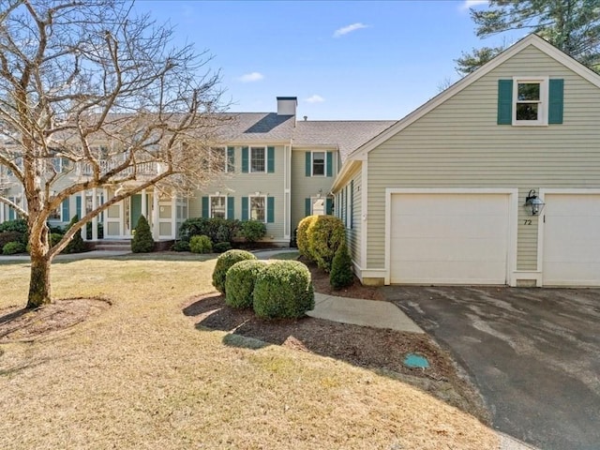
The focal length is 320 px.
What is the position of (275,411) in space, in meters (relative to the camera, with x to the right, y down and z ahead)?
(-0.22, 1.66, 2.88)

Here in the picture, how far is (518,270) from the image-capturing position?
7.63 meters

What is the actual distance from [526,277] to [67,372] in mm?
8924

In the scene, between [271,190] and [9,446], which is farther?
[271,190]

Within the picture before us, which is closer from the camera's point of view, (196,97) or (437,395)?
(437,395)

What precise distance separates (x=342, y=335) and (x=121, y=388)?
2.78 meters

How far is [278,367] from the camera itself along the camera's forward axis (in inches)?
145

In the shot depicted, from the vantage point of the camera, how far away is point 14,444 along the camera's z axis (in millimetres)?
2484

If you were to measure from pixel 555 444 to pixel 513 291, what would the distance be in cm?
552

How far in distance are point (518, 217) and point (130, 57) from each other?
8.62 meters

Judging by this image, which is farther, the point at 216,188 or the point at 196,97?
the point at 216,188

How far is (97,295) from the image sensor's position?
7.19 m

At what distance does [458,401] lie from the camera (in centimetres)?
311

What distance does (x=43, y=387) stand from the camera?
11.0 feet

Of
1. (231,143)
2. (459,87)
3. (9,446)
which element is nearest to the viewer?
(9,446)

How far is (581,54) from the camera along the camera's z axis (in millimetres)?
14500

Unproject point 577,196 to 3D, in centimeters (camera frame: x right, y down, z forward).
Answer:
(654, -67, 761)

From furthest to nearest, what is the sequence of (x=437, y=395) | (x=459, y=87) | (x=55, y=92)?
(x=459, y=87) > (x=55, y=92) > (x=437, y=395)

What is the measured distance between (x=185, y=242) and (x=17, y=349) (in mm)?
11445

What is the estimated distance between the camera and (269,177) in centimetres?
1773

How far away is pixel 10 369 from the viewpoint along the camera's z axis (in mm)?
3842

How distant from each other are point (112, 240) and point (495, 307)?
1707cm

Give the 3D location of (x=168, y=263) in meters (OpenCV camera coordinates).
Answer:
(-4.74, 1.40, 11.62)
